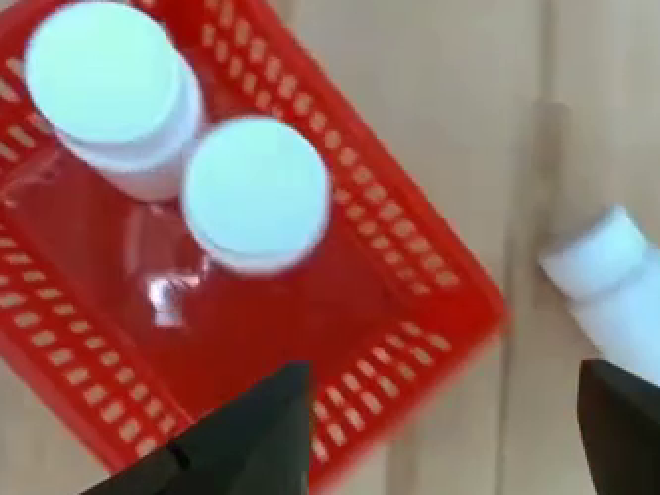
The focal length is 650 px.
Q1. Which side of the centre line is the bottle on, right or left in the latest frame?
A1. Left.

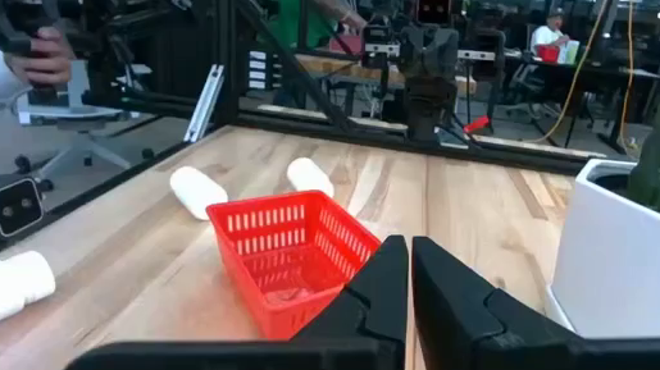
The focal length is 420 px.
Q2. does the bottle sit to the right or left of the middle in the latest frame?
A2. Left.

